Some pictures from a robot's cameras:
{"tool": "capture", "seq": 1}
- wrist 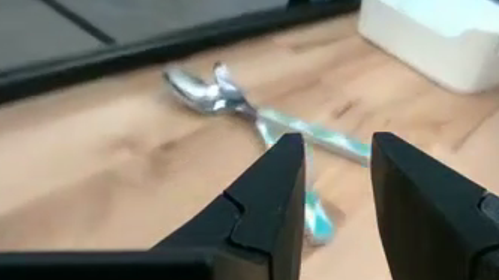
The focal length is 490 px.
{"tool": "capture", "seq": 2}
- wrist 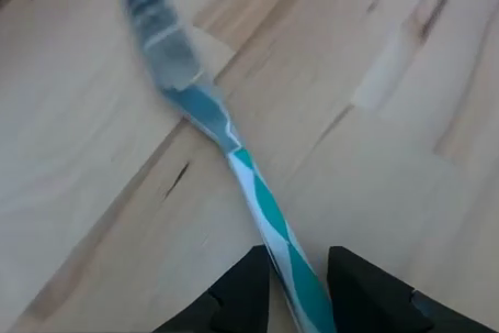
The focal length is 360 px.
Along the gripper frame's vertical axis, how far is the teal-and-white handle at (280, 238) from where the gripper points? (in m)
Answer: Up: 0.011 metres.
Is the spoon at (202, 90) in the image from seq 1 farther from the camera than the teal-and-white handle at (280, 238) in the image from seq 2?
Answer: Yes.
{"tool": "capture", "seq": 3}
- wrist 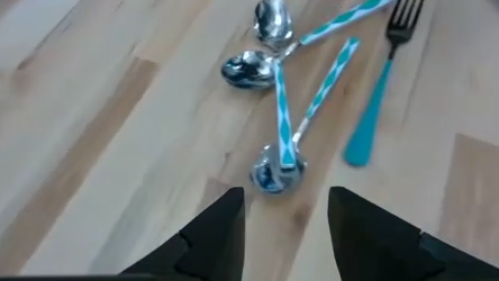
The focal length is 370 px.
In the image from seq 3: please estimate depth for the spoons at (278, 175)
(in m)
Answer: 0.266 metres.
